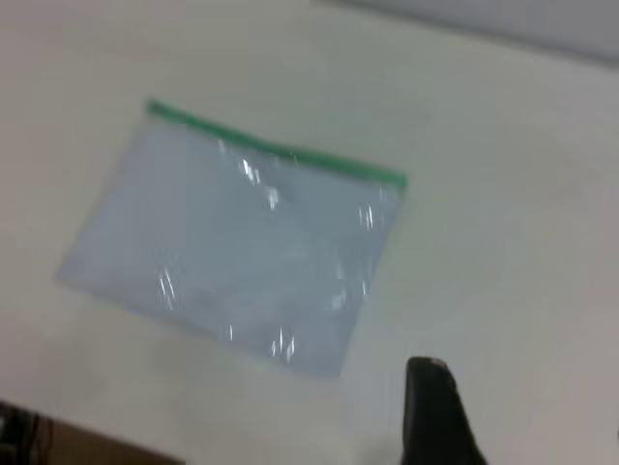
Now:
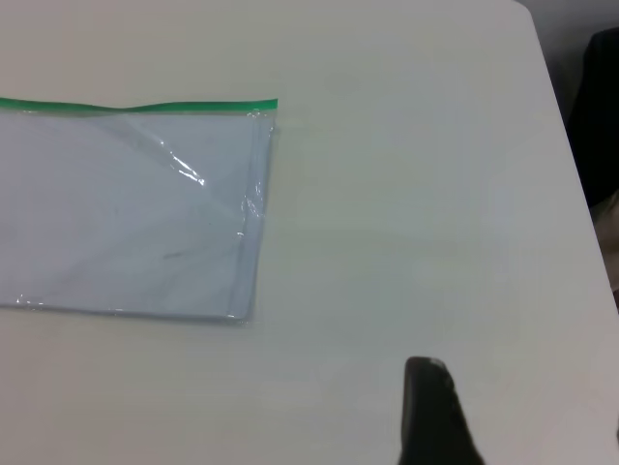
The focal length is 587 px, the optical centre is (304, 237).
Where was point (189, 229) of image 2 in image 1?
[300, 288]
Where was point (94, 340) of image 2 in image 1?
[207, 368]
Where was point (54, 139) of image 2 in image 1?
[208, 167]
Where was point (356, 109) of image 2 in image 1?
[482, 202]
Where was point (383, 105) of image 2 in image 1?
[510, 203]
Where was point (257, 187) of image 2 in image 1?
[368, 262]
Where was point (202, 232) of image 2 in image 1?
[311, 294]
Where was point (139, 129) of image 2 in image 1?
[280, 174]
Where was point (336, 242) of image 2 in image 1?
[423, 337]
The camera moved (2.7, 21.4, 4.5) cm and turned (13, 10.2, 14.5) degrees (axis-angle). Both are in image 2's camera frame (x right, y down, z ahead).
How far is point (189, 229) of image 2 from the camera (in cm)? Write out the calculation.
In image 1: (300, 288)
Lens distortion: small
With the camera's turn undone = (300, 288) rotated by (-13, -10.2, -14.5) degrees = (224, 441)
Parallax in y = 441 - 229 = 212 px
Pixels from centre = 441 - 237 = 204 px
Depth = (focal length * move down - pixels from centre * move ahead) / parallax = (587 * 21.4 - 204 * 4.5) / 212 = (12561.8 - 918) / 212 = 11643.8 / 212 = 54.9 cm
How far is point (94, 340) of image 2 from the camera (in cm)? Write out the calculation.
In image 1: (207, 368)
Lens distortion: small
With the camera's turn undone = (207, 368) rotated by (-13, -10.2, -14.5) degrees = (142, 564)
Parallax in y = 564 - 340 = 224 px
Pixels from centre = 564 - 237 = 327 px
Depth = (focal length * move down - pixels from centre * move ahead) / parallax = (587 * 21.4 - 327 * 4.5) / 224 = (12561.8 - 1471.5) / 224 = 11090.3 / 224 = 49.5 cm
